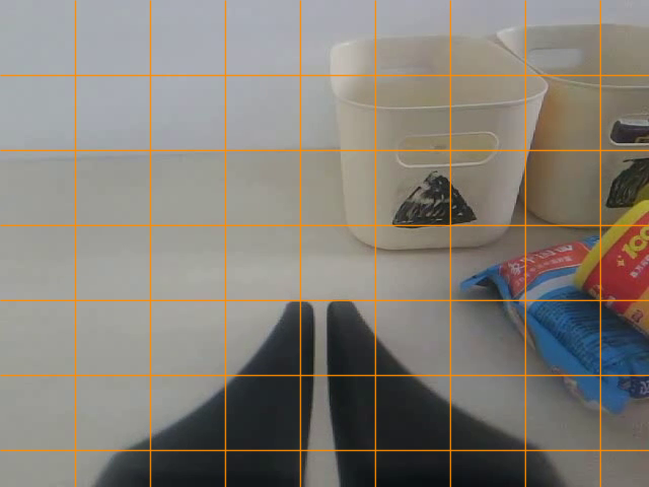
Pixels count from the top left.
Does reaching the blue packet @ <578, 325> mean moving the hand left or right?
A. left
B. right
B

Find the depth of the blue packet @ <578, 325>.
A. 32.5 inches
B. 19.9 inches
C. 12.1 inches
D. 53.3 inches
C

